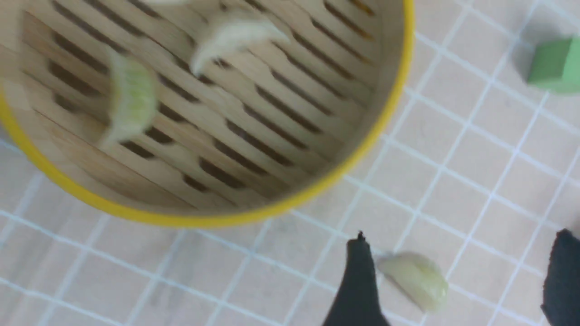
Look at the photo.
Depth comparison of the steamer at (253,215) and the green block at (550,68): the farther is the green block.
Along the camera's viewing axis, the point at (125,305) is 10.6 in out.
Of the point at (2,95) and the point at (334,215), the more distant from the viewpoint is the point at (334,215).
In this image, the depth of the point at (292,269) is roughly 11.4 in.
